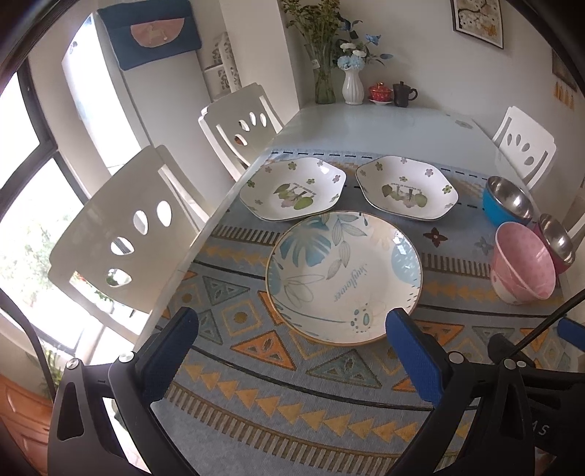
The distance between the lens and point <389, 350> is 21.8 centimetres.
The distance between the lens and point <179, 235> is 45.3 centimetres.
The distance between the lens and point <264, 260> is 33.3 centimetres.
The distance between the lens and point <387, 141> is 52.2 centimetres.
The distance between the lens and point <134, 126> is 65.9 centimetres.
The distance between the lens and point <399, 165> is 40.1 centimetres.
